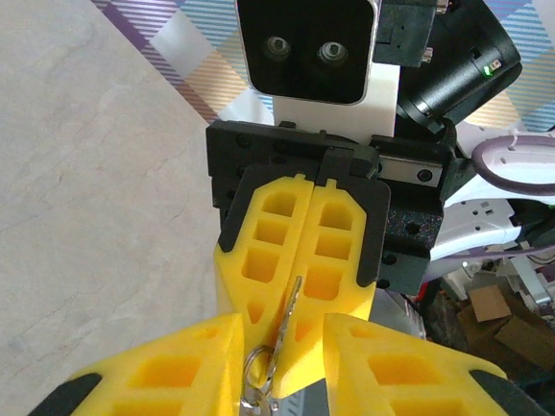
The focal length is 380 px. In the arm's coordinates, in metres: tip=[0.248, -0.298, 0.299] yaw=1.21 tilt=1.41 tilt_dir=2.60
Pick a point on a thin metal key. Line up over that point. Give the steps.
Thin metal key: at (285, 323)
Going straight down, the gripper lands at: (254, 347)
Gap right in the image ~ 0.007 m
Gap up in the image ~ 0.008 m
Image right, in the arm's axes = (cos(yaw), sin(yaw)) = (cos(1.21), sin(1.21)) = (0.353, 0.936)
Image up, in the arm's axes = (-sin(yaw), cos(yaw)) = (-0.936, 0.353)
Move = gap right * image right + gap up * image up = 0.007 * (0.353, 0.936) + 0.008 * (-0.936, 0.353) = (-0.005, 0.009) m
Target = tip + move = (0.248, -0.298) + (-0.005, 0.009) = (0.243, -0.289) m
Length of the move = sqrt((-0.005)**2 + 0.009**2) = 0.010 m
Lined up already (within 0.02 m)? 0.010 < 0.02, so yes
